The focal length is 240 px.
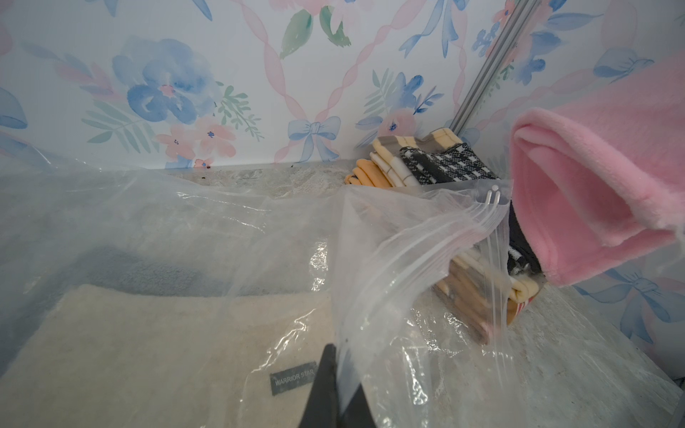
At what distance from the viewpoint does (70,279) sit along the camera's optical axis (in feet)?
1.027

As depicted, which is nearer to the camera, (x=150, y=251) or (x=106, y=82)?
(x=150, y=251)

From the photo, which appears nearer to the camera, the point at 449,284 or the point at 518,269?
the point at 518,269

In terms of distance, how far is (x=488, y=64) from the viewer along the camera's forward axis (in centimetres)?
69.6

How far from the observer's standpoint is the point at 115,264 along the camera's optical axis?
0.339m

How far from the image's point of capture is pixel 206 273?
1.187 feet

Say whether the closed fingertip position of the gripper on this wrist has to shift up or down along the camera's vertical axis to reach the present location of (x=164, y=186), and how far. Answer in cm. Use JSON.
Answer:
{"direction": "up", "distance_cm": 10.6}

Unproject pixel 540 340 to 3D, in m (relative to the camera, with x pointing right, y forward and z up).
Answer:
(0.370, 0.435, -0.209)

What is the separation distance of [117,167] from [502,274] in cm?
71.7

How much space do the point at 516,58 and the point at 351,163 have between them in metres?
0.522

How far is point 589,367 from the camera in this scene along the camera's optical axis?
42.2 cm

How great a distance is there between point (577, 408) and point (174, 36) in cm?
84.2

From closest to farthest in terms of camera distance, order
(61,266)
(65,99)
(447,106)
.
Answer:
(61,266), (65,99), (447,106)

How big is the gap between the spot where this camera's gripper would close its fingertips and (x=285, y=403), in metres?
0.184

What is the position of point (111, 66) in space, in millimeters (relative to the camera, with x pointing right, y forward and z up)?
(-360, 381, 226)

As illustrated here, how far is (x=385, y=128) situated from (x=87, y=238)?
26.83 inches

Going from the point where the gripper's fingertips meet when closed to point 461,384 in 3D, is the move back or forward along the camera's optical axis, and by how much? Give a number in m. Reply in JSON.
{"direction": "forward", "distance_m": 0.253}

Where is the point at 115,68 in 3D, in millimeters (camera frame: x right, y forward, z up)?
(-356, 384, 225)

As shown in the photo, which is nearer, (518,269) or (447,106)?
(518,269)

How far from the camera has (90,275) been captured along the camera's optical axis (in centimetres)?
32.1

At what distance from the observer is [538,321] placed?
1.519 feet

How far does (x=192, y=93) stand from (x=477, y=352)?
656 mm

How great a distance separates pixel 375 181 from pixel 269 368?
0.419 m

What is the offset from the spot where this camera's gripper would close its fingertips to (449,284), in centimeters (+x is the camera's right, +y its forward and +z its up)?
(20.1, 33.5, -6.2)

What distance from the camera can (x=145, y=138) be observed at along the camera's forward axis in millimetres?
462

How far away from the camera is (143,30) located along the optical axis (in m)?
0.371

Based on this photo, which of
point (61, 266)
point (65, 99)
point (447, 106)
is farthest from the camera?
point (447, 106)
